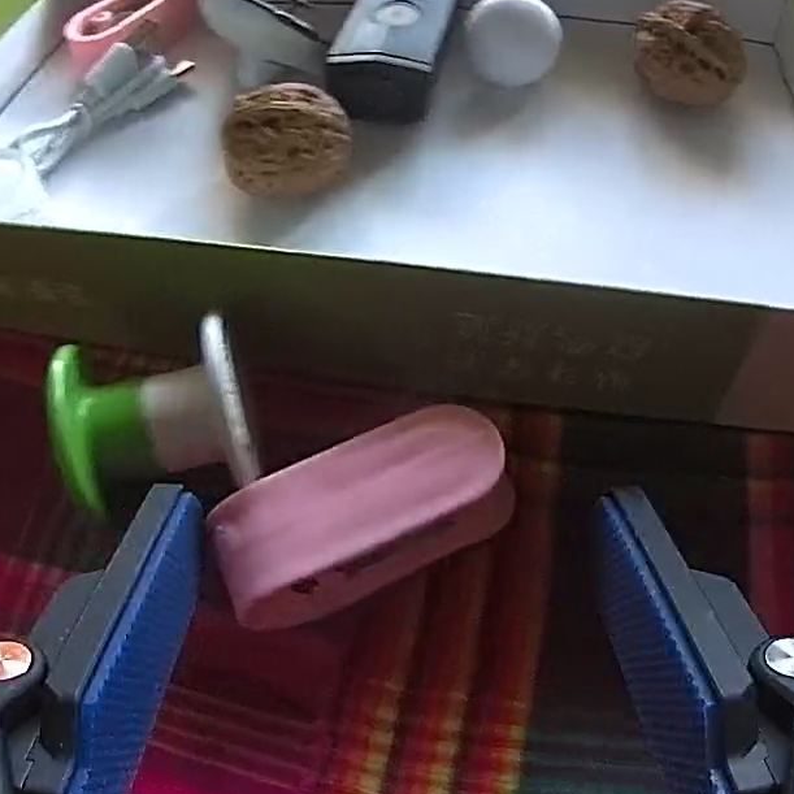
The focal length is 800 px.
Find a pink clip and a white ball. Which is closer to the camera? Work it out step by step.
Pink clip: at (124, 14), depth ~ 23.0 cm
White ball: at (513, 37), depth ~ 19.8 cm
Compare the depths: 19.8 < 23.0
Answer: white ball
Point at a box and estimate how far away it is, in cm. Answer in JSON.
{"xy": [656, 372], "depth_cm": 13.1}
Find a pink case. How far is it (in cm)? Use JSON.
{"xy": [364, 515], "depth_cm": 11.3}
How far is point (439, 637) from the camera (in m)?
0.121
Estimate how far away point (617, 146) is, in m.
0.193
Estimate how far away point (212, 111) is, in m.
0.212
